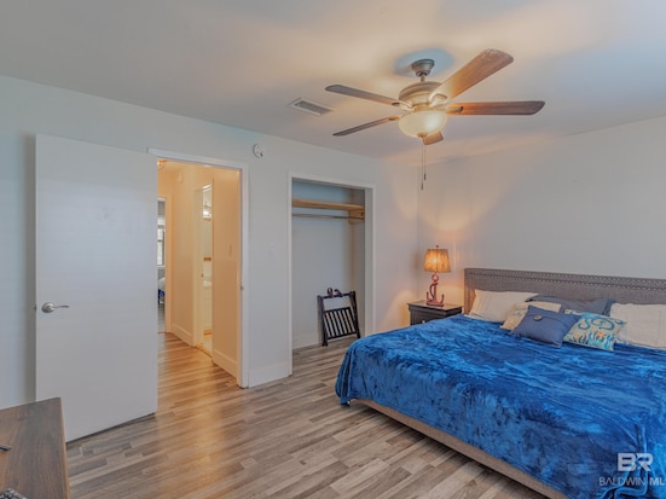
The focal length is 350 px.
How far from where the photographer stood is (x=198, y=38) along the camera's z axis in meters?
1.89

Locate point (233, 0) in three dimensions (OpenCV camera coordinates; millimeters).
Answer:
(-464, -1160, 1606)

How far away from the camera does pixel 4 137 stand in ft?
7.36

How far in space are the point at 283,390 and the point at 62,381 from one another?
1.81 meters

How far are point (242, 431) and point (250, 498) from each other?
0.73 metres

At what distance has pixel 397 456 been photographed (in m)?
2.41

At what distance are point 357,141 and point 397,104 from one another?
177 centimetres

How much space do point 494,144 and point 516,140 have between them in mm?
212

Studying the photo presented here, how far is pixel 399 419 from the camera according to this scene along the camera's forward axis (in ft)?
8.95

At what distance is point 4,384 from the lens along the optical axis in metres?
2.25

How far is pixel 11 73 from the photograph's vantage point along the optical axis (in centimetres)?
220

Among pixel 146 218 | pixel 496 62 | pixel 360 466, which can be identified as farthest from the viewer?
pixel 146 218

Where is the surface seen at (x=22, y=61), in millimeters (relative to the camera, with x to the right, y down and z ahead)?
(-1930, -1171, 2059)

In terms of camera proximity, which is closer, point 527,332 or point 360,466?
point 360,466

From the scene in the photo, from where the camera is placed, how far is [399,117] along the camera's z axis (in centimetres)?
231

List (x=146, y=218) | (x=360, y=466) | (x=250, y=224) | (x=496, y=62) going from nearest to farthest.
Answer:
(x=496, y=62) → (x=360, y=466) → (x=146, y=218) → (x=250, y=224)

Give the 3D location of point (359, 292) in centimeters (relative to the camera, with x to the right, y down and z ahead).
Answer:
(39, 66, 533)

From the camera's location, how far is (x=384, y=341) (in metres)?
3.08

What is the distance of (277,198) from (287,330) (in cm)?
142

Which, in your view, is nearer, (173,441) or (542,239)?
(173,441)

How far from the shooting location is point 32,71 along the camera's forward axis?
2191mm

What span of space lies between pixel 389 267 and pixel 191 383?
282 centimetres

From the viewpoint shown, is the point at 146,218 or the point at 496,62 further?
the point at 146,218
